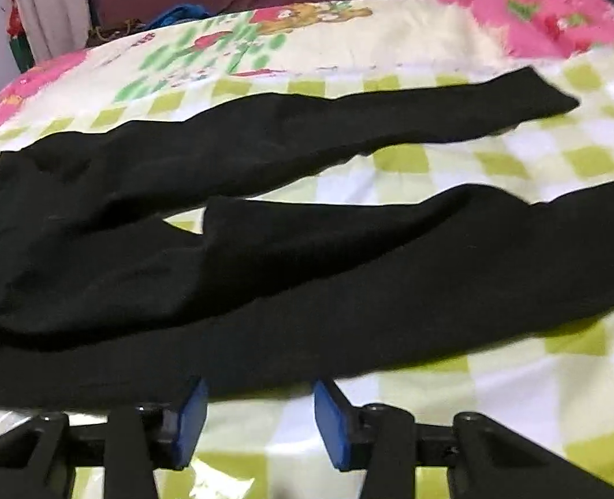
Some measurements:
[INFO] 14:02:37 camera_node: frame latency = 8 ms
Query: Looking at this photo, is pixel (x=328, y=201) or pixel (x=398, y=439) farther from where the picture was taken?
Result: My answer is pixel (x=328, y=201).
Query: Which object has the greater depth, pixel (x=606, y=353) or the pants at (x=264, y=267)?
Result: The pants at (x=264, y=267) sits farther back.
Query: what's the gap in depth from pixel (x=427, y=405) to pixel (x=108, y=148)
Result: 26.3 centimetres more distance.
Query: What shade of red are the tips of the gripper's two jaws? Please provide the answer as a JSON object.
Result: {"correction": "The tips of the gripper's jaws are not red.", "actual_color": "blue"}
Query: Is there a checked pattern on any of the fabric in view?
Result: Yes, there is.
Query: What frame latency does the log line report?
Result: 8 ms
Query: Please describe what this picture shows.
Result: A black garment with two long, narrow sections lies spread on a checked cloth, with a patterned fabric behind it and the two jaws of a gripper in the foreground.
